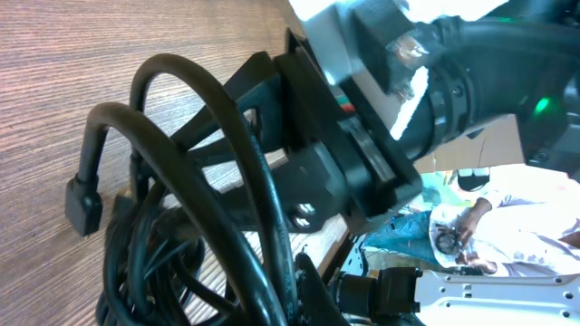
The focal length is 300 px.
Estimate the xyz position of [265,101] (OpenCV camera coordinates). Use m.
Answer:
(-0.012, -0.029, 0.139)

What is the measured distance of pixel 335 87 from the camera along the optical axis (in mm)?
124

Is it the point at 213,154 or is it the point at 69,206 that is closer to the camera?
the point at 213,154

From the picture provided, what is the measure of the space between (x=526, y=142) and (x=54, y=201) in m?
0.304

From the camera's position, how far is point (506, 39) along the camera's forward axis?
0.424 feet

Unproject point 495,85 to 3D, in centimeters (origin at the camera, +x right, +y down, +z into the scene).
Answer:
(10.1, -3.9, 14.3)

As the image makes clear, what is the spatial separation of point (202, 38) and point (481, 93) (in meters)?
0.296

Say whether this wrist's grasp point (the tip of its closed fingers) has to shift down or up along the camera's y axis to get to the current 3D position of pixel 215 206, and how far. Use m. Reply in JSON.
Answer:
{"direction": "up", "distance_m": 0.023}

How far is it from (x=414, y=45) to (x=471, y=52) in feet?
0.231

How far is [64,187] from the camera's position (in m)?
0.218

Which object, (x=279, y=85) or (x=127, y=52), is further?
(x=127, y=52)

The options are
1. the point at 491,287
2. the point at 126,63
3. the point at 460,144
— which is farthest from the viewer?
the point at 460,144

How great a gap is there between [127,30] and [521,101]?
1.005 feet

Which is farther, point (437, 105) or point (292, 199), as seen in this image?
point (437, 105)

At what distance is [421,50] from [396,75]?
0.010 meters

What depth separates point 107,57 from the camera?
251 mm

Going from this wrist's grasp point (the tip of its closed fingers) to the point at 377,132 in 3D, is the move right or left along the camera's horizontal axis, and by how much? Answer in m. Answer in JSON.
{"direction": "right", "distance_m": 0.035}

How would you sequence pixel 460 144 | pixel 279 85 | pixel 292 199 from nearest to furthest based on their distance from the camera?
pixel 292 199, pixel 279 85, pixel 460 144

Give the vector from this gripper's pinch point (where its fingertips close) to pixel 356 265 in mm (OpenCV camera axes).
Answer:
(125, 159, 458)

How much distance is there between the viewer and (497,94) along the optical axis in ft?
0.477

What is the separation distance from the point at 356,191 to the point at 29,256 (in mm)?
228

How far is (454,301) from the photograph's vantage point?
0.361 meters

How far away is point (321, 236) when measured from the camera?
1.682 feet

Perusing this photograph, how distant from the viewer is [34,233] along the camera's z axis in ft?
0.663

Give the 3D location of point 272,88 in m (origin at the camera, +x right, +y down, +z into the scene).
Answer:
(-0.008, -0.035, 0.134)

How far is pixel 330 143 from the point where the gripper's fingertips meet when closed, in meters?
0.048

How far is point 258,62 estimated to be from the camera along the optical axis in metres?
0.134
